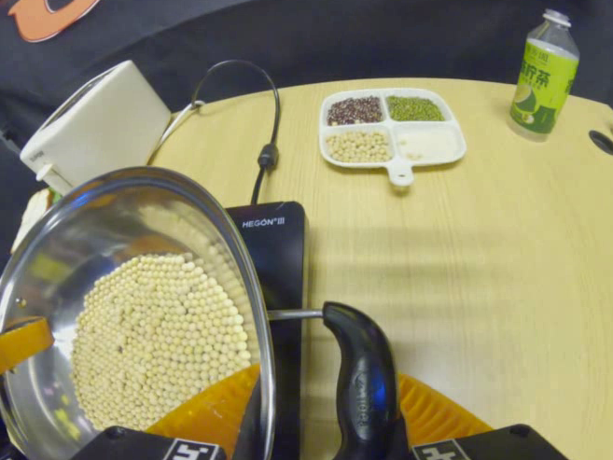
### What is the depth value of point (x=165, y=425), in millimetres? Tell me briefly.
Point (x=165, y=425) is at a depth of 73 millimetres.

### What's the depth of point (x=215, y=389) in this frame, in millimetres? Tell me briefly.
The camera depth at point (x=215, y=389) is 107 millimetres.

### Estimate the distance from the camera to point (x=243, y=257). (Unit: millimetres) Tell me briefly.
The distance from the camera to point (x=243, y=257) is 122 millimetres.

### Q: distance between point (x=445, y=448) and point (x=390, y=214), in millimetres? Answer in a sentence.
The segment joining point (x=445, y=448) and point (x=390, y=214) has a length of 229 millimetres.

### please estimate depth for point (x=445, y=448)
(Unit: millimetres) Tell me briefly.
Measured from the camera, point (x=445, y=448) is 56 millimetres away.

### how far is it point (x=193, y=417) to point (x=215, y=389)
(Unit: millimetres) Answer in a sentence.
Taking depth into account, point (x=193, y=417) and point (x=215, y=389) are 25 millimetres apart.

